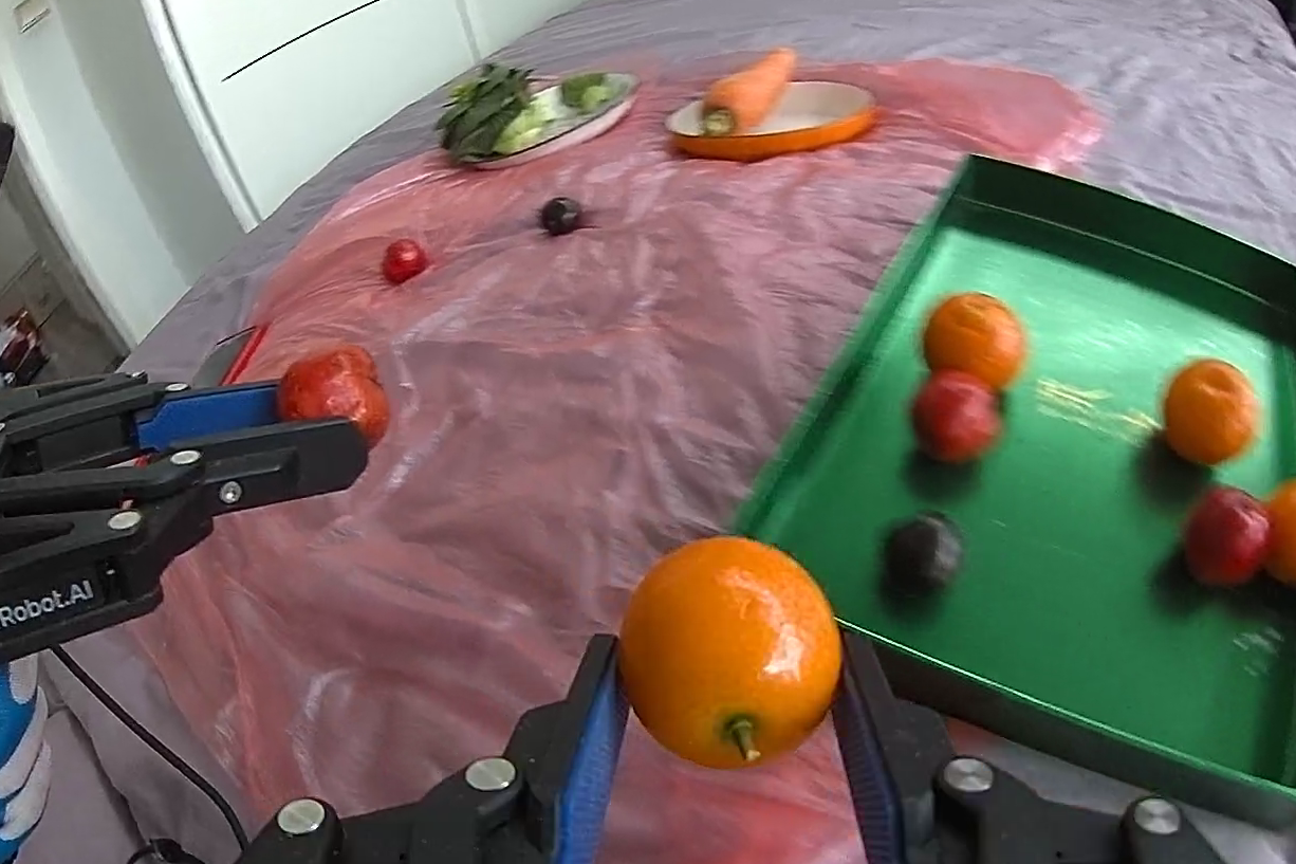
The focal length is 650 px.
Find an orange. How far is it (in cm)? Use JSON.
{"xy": [732, 639], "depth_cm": 9.8}
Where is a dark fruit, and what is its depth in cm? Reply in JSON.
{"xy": [955, 415], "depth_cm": 22.2}
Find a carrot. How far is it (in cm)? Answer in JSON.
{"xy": [748, 94], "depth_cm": 44.3}
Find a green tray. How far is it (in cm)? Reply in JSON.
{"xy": [1072, 639], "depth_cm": 18.8}
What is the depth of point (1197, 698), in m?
0.165
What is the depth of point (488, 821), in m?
0.069
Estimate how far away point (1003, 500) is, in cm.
22.4
